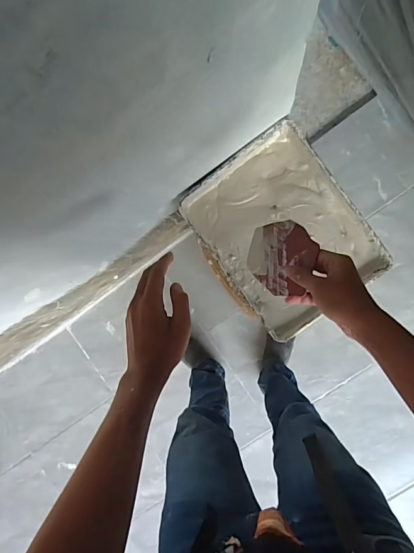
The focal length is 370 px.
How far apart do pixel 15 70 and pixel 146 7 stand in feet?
0.324

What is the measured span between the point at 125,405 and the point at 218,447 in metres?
0.390

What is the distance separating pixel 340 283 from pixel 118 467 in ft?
0.984

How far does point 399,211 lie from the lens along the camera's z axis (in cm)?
116.1

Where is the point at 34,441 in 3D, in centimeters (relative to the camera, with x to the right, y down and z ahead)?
(-61.2, 58.5, 132.8)

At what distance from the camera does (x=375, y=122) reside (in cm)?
115.4

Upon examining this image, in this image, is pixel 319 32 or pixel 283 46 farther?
pixel 319 32

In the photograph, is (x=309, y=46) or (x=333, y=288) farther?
(x=309, y=46)

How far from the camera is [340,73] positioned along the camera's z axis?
47.32 inches

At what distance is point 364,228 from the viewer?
724mm

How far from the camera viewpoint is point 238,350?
1219mm

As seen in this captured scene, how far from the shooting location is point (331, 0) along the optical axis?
94.5cm

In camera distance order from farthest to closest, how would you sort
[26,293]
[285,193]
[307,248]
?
[285,193], [26,293], [307,248]

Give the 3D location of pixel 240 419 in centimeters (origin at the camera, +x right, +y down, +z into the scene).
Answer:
(11.4, 48.4, 126.2)

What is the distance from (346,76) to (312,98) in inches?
4.74

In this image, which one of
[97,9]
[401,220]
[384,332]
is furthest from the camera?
[401,220]

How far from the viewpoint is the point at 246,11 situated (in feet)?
1.060

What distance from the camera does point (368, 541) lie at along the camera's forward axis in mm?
419

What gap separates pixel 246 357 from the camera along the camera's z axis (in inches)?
48.81

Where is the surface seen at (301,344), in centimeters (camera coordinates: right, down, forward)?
(31.8, 22.9, 125.2)

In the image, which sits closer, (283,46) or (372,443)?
(283,46)

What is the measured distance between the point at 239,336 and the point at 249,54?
915mm

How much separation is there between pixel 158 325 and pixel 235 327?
2.629ft
